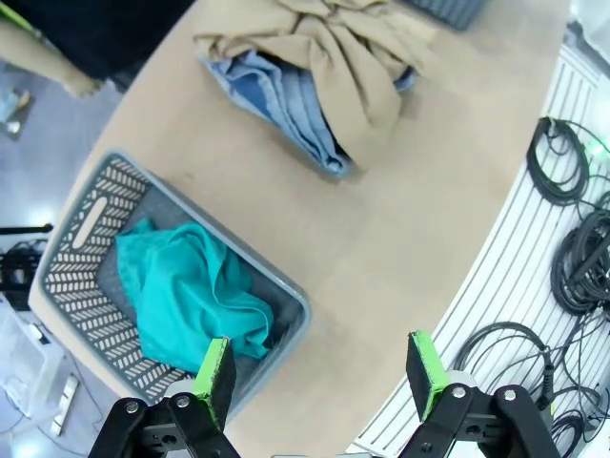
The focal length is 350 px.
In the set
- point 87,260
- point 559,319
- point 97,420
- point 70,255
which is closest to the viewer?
point 70,255

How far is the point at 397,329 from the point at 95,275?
45.8cm

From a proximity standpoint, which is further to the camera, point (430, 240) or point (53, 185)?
point (53, 185)

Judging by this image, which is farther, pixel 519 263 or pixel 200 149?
pixel 519 263

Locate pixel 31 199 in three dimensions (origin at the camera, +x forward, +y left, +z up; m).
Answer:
(1.450, 1.475, 0.163)

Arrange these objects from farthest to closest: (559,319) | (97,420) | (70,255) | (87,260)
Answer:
(97,420) > (559,319) > (87,260) > (70,255)

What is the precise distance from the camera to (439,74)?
45.5 cm

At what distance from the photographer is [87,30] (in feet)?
1.624

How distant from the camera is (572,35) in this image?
581mm

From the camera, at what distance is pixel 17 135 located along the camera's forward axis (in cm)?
147.7

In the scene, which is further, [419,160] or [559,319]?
[559,319]

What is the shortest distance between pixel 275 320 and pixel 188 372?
0.153 metres

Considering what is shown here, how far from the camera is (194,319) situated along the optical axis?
376mm

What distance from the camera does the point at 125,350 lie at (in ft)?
1.290

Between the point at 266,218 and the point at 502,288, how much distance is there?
1.501 ft

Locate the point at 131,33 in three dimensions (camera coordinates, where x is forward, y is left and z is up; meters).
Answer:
(0.563, 0.355, 0.401)

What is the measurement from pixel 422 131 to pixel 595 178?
0.497m

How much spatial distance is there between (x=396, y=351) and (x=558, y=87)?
670 mm

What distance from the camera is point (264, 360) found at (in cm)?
39.2

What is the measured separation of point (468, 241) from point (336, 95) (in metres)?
0.266

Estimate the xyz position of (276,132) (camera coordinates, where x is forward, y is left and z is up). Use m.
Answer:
(0.469, 0.039, 0.136)

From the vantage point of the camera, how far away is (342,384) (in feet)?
1.473

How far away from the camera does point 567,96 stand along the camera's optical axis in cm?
57.6
